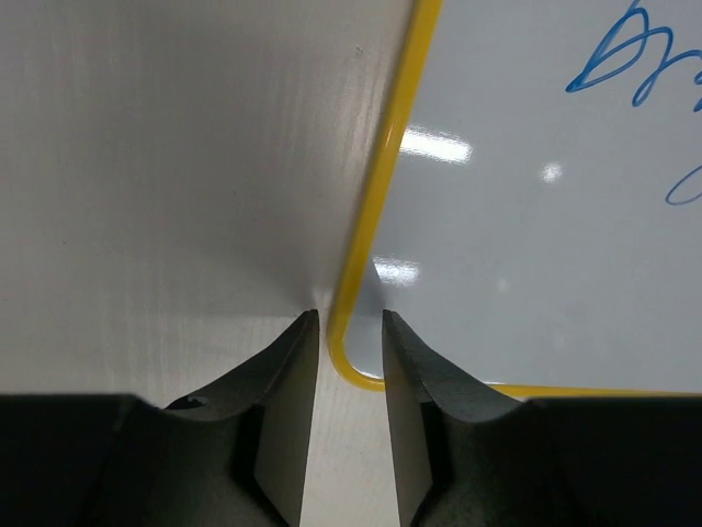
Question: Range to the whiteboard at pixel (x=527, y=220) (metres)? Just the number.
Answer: 0.146

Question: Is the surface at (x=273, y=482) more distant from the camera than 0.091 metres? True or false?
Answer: False.

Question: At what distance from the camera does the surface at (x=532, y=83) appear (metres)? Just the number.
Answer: 0.123

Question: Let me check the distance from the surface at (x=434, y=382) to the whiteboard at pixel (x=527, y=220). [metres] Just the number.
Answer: 0.090

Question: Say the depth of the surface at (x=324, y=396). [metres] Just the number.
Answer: 0.173

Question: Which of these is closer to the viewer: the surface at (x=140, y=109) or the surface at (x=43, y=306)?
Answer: surface at (x=140, y=109)

